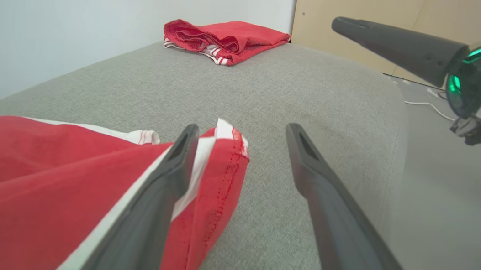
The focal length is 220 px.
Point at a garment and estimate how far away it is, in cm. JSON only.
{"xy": [230, 42], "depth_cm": 36.3}
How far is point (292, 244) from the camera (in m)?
0.16
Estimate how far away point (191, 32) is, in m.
0.39
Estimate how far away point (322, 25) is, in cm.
128.5
